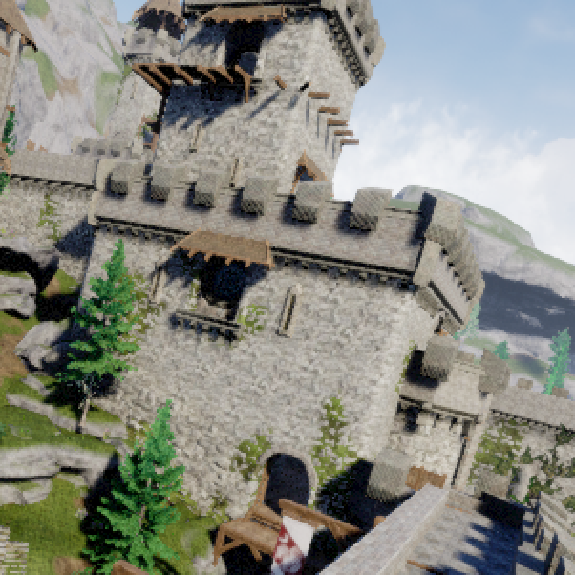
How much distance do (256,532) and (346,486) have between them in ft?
16.5

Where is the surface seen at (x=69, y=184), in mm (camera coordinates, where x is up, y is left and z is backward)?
(9579, 20407, -55650)

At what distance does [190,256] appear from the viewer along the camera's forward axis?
3402 cm

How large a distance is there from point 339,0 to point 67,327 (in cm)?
2663

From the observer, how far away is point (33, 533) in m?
24.0

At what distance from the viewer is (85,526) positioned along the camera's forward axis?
2628 centimetres

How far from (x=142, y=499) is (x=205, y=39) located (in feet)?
106

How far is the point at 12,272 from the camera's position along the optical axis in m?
43.7

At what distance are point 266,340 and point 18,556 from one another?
16.5 metres

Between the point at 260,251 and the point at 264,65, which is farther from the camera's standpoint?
the point at 264,65

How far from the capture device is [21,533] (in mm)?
23897

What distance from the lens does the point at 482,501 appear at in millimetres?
31590

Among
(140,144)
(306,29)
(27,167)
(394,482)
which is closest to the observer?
(394,482)

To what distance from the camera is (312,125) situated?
143ft

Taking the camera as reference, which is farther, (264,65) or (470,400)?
(264,65)

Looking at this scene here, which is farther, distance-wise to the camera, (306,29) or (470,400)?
(306,29)

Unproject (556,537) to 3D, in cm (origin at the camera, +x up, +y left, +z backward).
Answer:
(-634, -654, -1626)

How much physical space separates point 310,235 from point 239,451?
1197 cm

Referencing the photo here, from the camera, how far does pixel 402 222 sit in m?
31.5

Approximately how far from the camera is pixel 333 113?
144 feet

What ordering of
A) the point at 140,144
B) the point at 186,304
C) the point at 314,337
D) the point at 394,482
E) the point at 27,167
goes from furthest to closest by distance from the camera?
the point at 140,144, the point at 27,167, the point at 186,304, the point at 314,337, the point at 394,482

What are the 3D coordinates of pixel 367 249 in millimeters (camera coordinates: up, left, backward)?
(1682, -3588, -31805)

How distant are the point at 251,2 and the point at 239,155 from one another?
9815 mm
